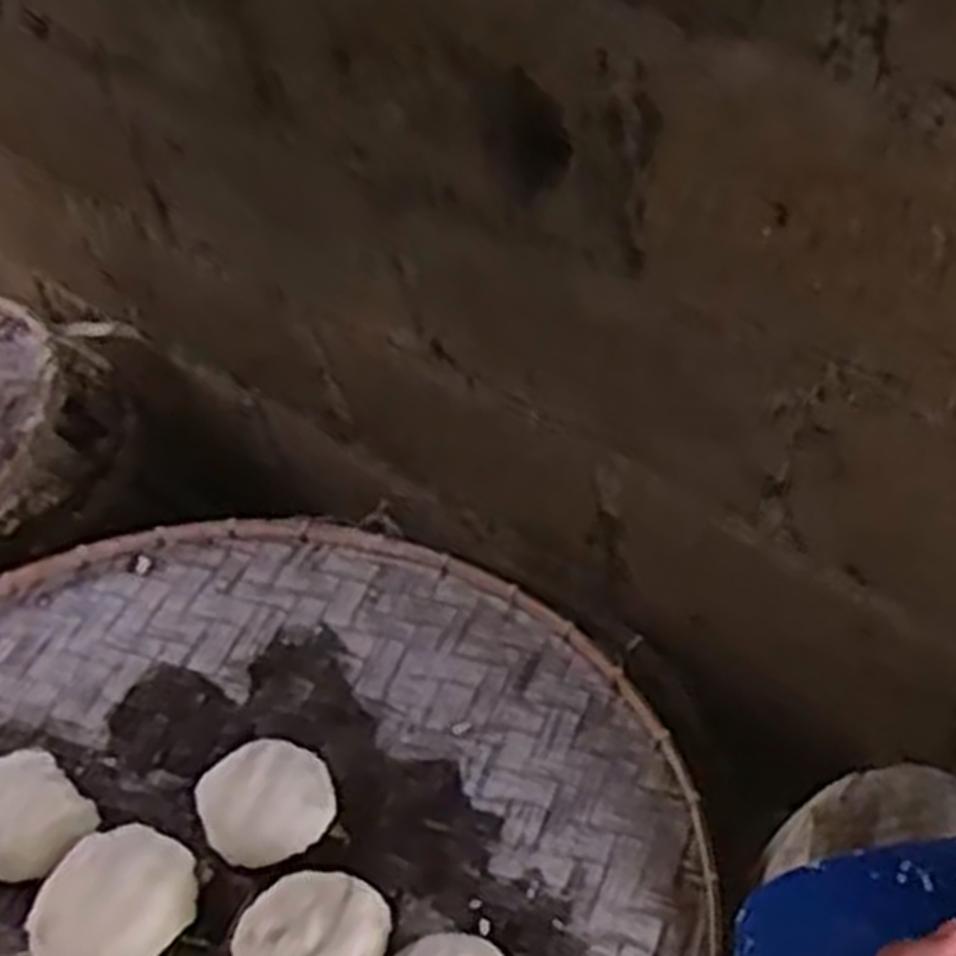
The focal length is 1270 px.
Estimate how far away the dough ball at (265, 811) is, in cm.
92.7
